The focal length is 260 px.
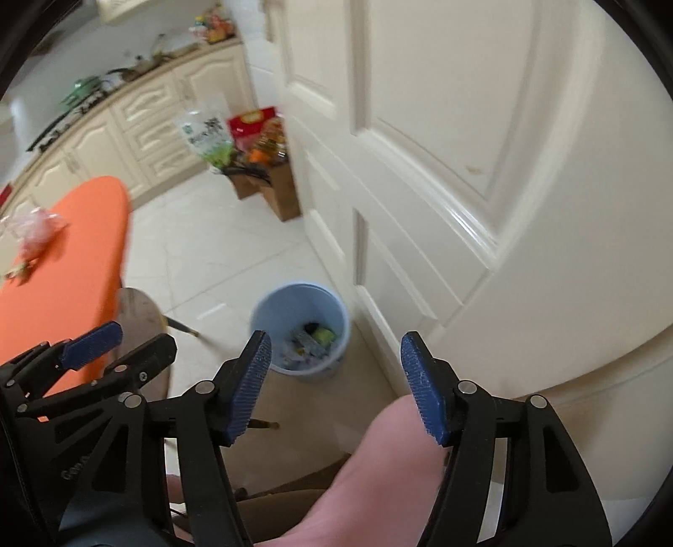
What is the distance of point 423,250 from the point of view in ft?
0.962

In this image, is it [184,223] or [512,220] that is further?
[184,223]

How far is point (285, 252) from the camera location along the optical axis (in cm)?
105.7

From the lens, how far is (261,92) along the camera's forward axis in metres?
1.070

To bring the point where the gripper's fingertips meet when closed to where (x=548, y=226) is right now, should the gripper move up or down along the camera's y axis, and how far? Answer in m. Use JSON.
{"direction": "up", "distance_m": 0.066}

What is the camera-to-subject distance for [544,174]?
11.4 cm

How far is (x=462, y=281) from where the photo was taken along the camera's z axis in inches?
9.70

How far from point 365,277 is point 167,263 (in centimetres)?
98.7

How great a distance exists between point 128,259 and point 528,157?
1.587 m

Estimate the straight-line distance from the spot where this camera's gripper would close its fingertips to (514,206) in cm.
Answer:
15.7

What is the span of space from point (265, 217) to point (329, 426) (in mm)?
919

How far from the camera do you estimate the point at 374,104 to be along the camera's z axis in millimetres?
245

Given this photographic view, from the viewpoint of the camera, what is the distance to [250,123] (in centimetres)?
100.3

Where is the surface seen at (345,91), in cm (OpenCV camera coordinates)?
(1.5, -22.8, 27.2)

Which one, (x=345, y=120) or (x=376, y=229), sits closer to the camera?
(x=345, y=120)

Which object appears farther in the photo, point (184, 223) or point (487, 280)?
point (184, 223)

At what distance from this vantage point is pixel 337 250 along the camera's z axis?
2.335ft

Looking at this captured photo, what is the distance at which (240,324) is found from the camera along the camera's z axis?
2.944ft

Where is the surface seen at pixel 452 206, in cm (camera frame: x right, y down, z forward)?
(11.0, -6.0, 21.8)

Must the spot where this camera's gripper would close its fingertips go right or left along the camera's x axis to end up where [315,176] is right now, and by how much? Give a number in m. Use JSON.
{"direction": "left", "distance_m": 0.046}

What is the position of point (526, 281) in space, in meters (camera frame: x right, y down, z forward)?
(0.150, 0.008, 0.161)

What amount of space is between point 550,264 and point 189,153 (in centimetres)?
168.0

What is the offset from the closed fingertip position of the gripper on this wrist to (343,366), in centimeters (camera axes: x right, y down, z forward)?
(3.1, 27.0, 67.7)

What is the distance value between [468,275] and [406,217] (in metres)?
0.104

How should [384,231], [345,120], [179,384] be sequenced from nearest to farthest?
1. [345,120]
2. [384,231]
3. [179,384]

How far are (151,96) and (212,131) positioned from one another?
17.41 inches

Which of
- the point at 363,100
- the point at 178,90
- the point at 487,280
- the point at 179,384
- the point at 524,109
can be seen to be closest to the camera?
the point at 524,109
